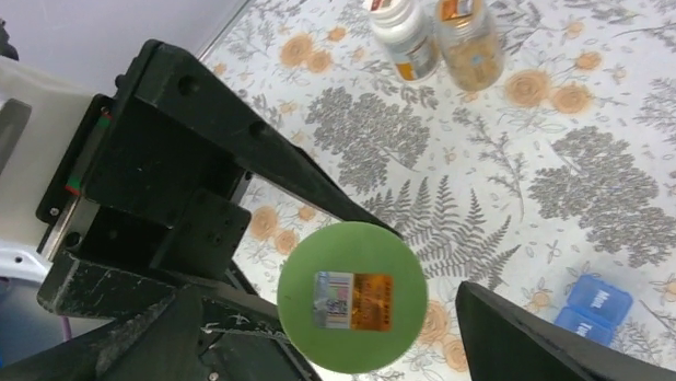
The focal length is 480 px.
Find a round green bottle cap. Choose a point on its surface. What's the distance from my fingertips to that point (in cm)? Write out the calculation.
Where the fingertips would meet: at (327, 293), depth ≈ 14.9 cm
Round green bottle cap: at (353, 298), depth ≈ 15.3 cm
Ahead = object depth − fingertip depth = 15.3 − 14.9 = 0.4 cm
Right of the fingertips ≈ 0.8 cm
Down from the fingertips ≈ 0.2 cm
Straight-line distance = √(ahead² + right² + down²) = √(0.4² + 0.8² + 0.2²) = 0.9 cm
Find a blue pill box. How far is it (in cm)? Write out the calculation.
Location: (597, 300)
Edge pixels: (591, 317), (609, 284)
Span in the image = √((609 − 591)² + (317 − 284)²) = 38 px
True span ≈ 2.8 cm
Distance from the camera = focal length × true span / span in the image = 480 × 2.8 / 38 = 35.4 cm
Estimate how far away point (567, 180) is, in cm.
41.0
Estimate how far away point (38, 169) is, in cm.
15.7
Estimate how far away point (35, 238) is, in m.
0.167
